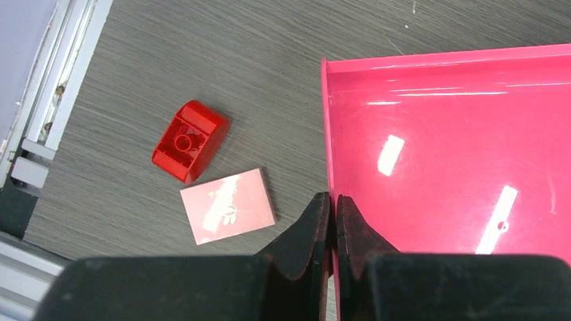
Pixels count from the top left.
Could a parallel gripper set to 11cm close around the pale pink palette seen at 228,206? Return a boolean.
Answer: true
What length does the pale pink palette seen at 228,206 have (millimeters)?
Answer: 73mm
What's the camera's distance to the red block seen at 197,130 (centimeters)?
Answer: 26.6cm
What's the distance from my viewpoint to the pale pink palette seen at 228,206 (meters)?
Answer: 0.302m
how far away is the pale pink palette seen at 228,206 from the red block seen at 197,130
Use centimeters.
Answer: 7.3cm
